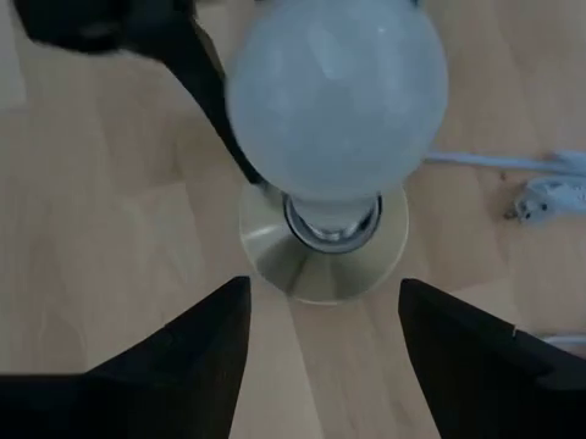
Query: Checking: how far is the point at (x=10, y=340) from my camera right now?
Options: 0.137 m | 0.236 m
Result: 0.236 m
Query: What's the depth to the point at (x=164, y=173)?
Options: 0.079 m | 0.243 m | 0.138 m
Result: 0.243 m
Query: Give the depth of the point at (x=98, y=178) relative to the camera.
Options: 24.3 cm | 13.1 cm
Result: 24.3 cm
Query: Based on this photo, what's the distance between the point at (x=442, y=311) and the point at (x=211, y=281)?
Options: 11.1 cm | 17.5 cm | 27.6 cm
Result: 17.5 cm
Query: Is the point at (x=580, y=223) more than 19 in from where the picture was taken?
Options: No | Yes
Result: No
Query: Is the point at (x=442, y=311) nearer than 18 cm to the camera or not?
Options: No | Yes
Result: Yes
